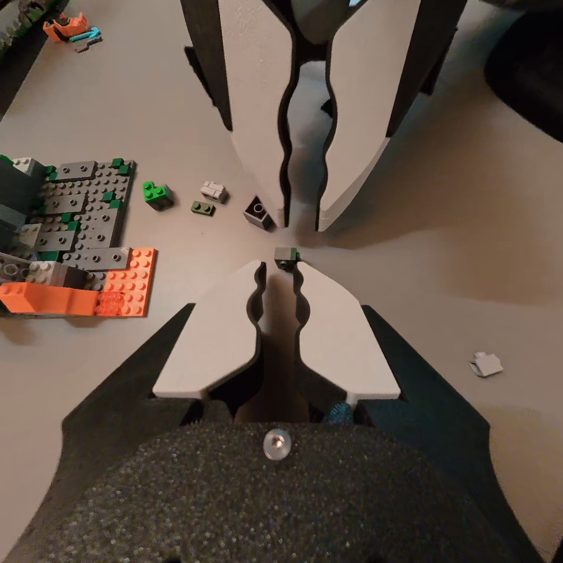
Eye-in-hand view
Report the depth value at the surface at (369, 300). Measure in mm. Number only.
141
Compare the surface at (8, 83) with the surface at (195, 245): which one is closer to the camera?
surface at (195, 245)
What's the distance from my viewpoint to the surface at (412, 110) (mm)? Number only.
174
